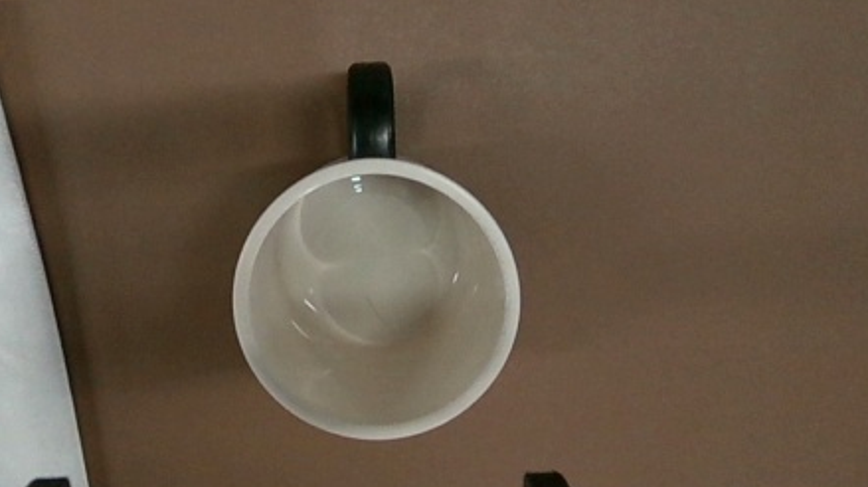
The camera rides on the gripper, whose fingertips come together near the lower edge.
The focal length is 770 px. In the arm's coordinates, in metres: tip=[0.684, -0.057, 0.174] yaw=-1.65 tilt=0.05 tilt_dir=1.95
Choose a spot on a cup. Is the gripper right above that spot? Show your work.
Cup: pixel (374, 288)
Spot straight below the gripper: (338, 287)
Offset right in the image: about 0.016 m
Offset up in the image: about -0.001 m
Image right, in the arm's axes = (cos(yaw), sin(yaw)) = (cos(-1.65), sin(-1.65)) = (-0.079, -0.997)
Image up, in the arm's axes = (-sin(yaw), cos(yaw)) = (0.997, -0.079)
Move = offset right * image right + offset up * image up = 0.016 * (-0.079, -0.997) + (-0.001) * (0.997, -0.079) = (-0.002, -0.016) m
New position = tip + move = (0.684, -0.057) + (-0.002, -0.016) = (0.682, -0.073) m
Distance to move = sqrt((-0.002)^2 + (-0.016)^2) = 0.016 m
Lined up (within 0.02 m)? 0.016 < 0.02, so yes
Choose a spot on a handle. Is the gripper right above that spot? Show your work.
Handle: pixel (370, 84)
Spot straight below the gripper: (338, 287)
Offset right in the image: about 0.015 m
Offset up in the image: about 0.087 m
Image right, in the arm's axes = (cos(yaw), sin(yaw)) = (cos(-1.65), sin(-1.65)) = (-0.079, -0.997)
Image up, in the arm's axes = (-sin(yaw), cos(yaw)) = (0.997, -0.079)
Move = offset right * image right + offset up * image up = 0.015 * (-0.079, -0.997) + 0.087 * (0.997, -0.079) = (0.086, -0.022) m
New position = tip + move = (0.684, -0.057) + (0.086, -0.022) = (0.770, -0.079) m
Distance to move = sqrt(0.086^2 + (-0.022)^2) = 0.089 m
Lined up (within 0.02 m)? 0.089 >= 0.02, so no
